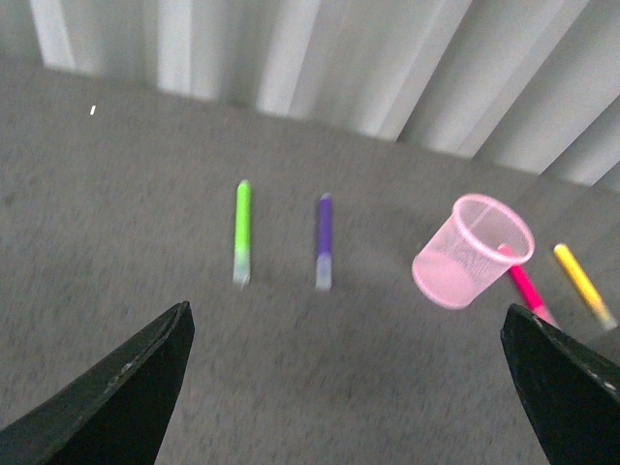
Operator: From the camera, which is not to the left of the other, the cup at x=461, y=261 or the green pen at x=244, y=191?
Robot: the cup
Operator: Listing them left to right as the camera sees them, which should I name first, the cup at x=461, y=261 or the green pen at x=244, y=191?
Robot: the green pen
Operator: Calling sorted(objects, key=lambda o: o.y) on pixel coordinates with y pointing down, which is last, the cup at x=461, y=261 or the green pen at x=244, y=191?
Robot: the cup
